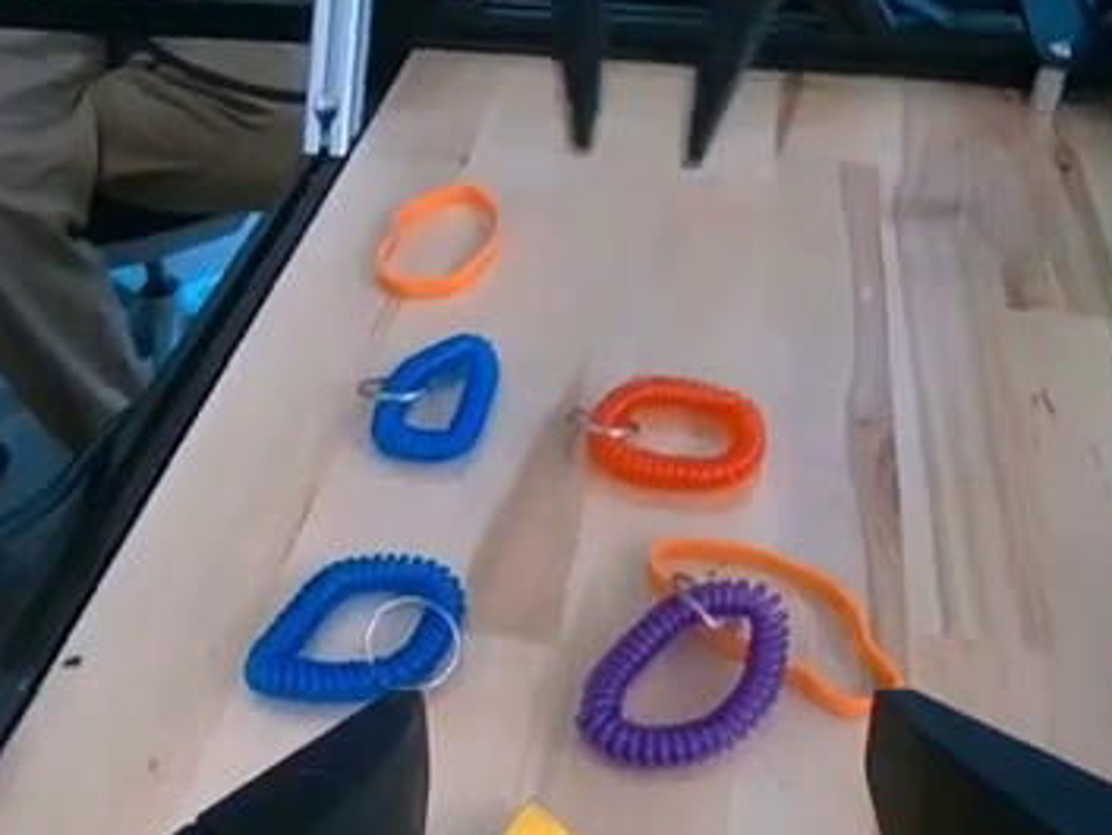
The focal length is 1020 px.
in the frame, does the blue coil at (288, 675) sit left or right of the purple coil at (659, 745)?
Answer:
Left
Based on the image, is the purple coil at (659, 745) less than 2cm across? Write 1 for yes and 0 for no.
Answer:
0
